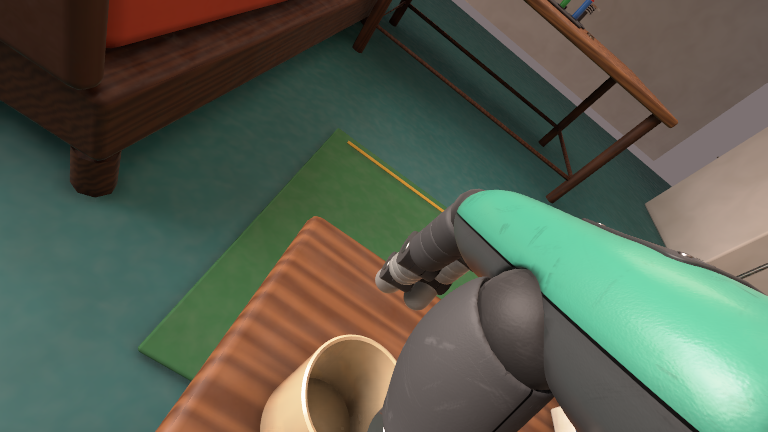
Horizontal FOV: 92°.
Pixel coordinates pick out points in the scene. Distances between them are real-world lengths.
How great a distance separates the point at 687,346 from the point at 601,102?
22.158 feet

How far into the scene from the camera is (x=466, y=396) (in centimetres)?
9.2

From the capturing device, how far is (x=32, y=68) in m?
0.680

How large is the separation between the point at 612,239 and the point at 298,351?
1.081 feet

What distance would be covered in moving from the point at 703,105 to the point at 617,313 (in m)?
7.178

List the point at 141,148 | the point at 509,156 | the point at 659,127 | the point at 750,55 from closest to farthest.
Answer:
the point at 141,148 < the point at 509,156 < the point at 750,55 < the point at 659,127

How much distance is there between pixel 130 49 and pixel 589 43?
194.8cm

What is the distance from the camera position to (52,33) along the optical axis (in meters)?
0.586

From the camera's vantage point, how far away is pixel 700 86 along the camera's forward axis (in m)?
5.235

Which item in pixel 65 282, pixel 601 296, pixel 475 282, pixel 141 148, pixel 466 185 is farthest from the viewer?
pixel 466 185

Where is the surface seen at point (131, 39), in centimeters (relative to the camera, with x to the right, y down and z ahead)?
(-51.7, -36.1, 75.8)

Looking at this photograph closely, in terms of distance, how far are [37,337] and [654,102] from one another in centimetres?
250.7

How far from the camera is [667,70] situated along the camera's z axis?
5229 millimetres

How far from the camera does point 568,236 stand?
0.094m

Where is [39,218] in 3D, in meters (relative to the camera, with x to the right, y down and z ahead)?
(-0.730, 0.005, 0.785)

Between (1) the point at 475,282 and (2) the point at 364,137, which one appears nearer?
(1) the point at 475,282

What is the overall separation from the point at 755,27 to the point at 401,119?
5.706m

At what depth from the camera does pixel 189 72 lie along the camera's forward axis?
88.2 centimetres

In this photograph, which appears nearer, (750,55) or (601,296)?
(601,296)

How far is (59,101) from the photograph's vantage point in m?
0.711

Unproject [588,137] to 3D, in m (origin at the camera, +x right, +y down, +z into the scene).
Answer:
(2.389, -0.917, 4.327)

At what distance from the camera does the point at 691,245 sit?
3076 millimetres

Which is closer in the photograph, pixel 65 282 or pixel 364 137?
pixel 65 282
